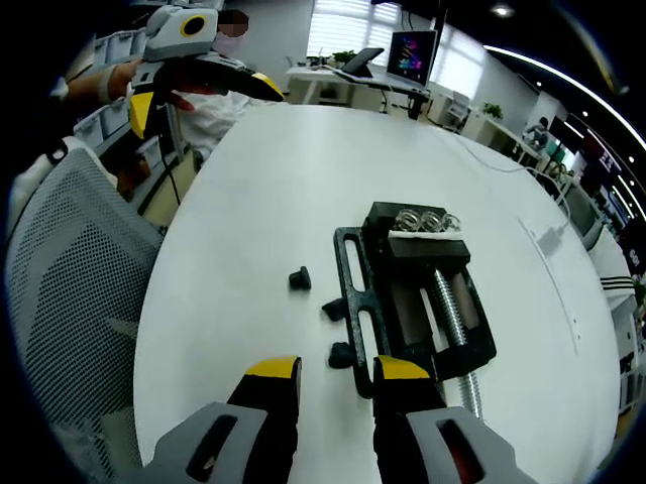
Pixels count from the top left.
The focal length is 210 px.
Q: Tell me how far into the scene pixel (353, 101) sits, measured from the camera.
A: About 229.5 centimetres
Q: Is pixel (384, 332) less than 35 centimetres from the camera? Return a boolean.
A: True
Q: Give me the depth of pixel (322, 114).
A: About 44.7 centimetres
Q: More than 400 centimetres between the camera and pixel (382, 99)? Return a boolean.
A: False
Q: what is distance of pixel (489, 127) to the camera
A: About 237.6 centimetres
